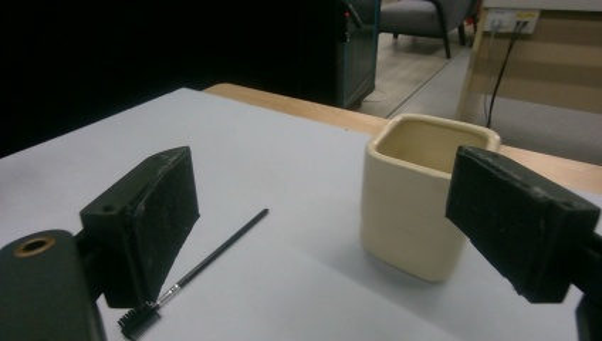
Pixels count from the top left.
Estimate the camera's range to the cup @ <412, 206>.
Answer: 0.212 m.
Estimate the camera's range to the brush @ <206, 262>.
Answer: 0.280 m.
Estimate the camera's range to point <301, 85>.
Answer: 1.599 m.
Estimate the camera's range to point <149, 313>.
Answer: 0.242 m.
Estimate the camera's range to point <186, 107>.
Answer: 0.588 m.
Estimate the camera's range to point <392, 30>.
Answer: 3.096 m.
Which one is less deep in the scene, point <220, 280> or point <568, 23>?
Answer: Point <220, 280>.
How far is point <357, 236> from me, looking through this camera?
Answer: 0.295 m.
